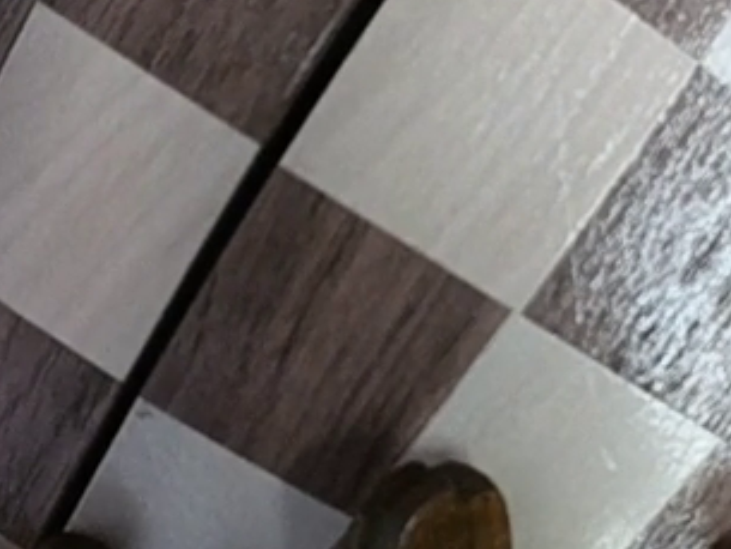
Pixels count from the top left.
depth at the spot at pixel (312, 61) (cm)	7.5
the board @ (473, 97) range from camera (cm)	7.5
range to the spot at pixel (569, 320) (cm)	8.2
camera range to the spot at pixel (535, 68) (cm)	7.4
